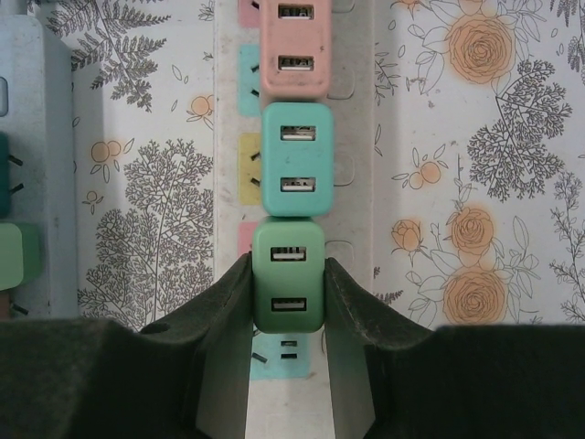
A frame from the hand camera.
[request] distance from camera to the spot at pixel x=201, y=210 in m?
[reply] 0.199m.
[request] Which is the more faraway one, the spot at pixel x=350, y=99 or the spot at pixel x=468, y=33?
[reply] The spot at pixel x=468, y=33.
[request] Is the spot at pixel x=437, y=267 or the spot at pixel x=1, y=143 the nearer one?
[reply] The spot at pixel x=1, y=143.
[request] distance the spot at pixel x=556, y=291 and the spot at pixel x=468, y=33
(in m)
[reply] 0.163m.
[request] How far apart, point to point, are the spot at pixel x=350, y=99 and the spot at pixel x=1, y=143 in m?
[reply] 0.163m.
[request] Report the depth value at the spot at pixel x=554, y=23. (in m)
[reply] 0.212m.
